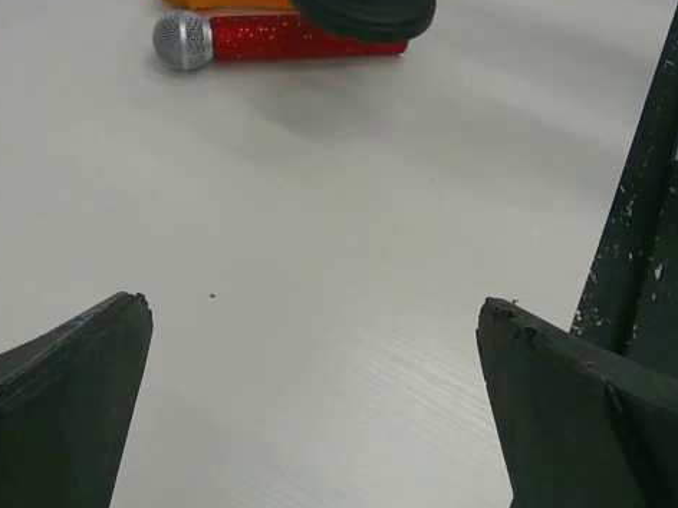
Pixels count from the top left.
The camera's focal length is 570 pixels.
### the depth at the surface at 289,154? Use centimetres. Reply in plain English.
Looks like 46.7 cm.

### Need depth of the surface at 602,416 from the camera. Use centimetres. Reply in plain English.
8.6 cm, roughly.

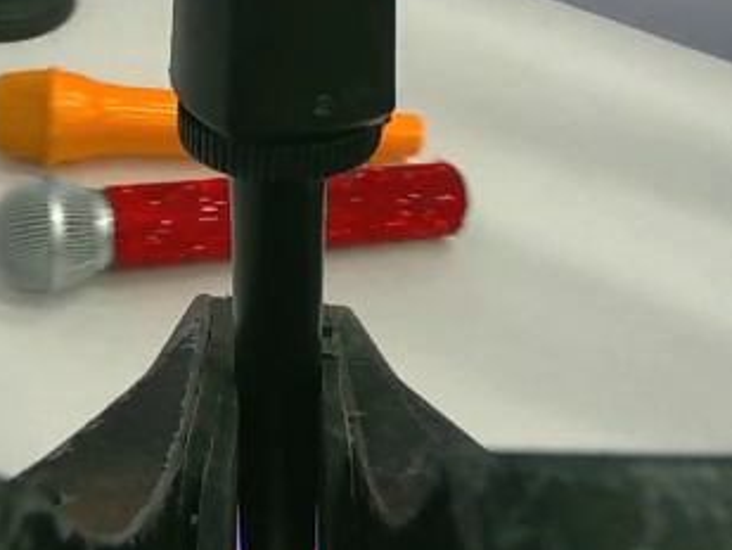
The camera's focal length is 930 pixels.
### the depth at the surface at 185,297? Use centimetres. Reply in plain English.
Looks like 42.5 cm.

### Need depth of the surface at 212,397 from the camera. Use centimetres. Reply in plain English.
10.2 cm, roughly.

